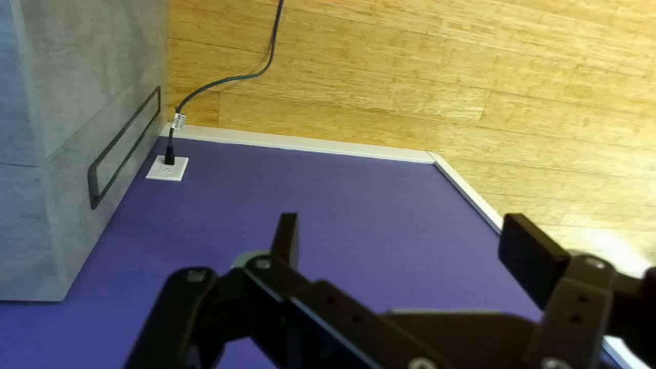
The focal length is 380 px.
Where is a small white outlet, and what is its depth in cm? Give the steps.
Location: (163, 173)
Opposite edges: (151, 167), (185, 169)
Apparent span = √((185 - 151)² + (169 - 167)²) = 34 px
Actual span ≈ 7.5 cm
Distance from the camera = focal length · actual span / apparent span = 380 · 7.5 / 34 = 83.8 cm
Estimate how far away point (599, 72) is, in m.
1.265
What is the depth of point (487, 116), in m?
1.282
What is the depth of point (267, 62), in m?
1.060
